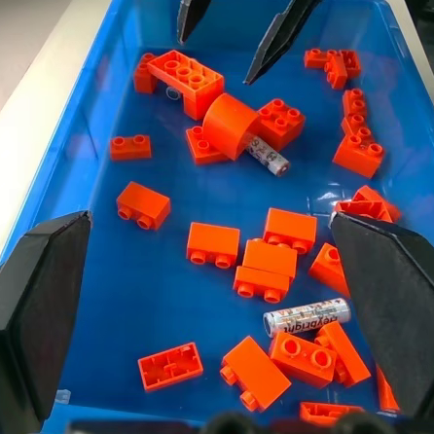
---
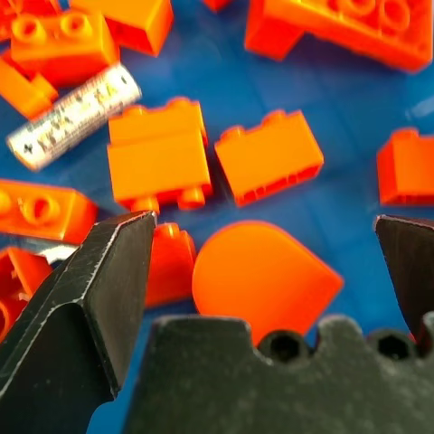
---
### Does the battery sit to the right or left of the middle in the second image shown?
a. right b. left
b

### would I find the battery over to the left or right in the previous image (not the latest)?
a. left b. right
b

